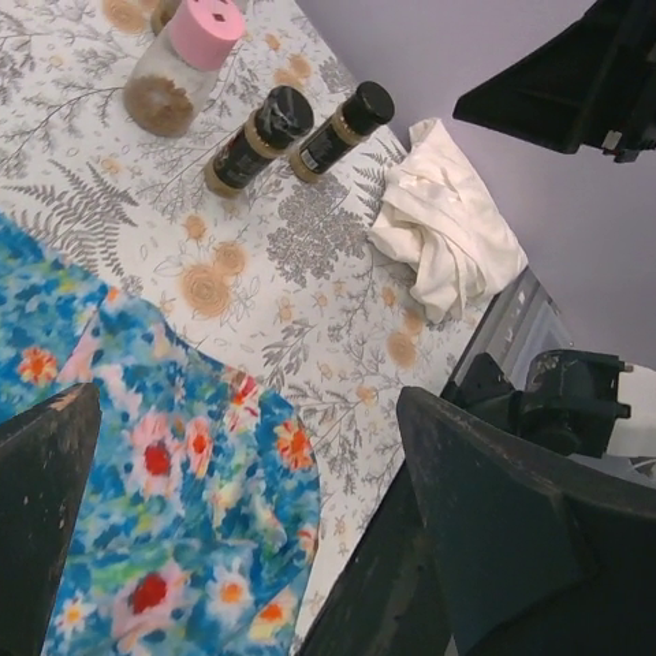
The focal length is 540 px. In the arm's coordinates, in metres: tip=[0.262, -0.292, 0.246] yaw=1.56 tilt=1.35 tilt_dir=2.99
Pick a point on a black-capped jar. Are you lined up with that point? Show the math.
Black-capped jar: pixel (283, 119)
Going straight down, the gripper lands at: (51, 493)
Offset right in the image ≈ 0.094 m
Offset up in the image ≈ 0.253 m
Image right, in the arm's axes = (cos(yaw), sin(yaw)) = (cos(1.56), sin(1.56)) = (0.011, 1.000)
Image up, in the arm's axes = (-sin(yaw), cos(yaw)) = (-1.000, 0.011)
Move = offset right × image right + offset up × image up = 0.094 × (0.011, 1.000) + 0.253 × (-1.000, 0.011) = (-0.252, 0.097) m
Target = tip + move = (0.262, -0.292) + (-0.252, 0.097) = (0.010, -0.195) m
Length of the move = √((-0.252)² + 0.097²) = 0.270 m
Lined up (within 0.02 m)? 0.270 ≥ 0.02, so no
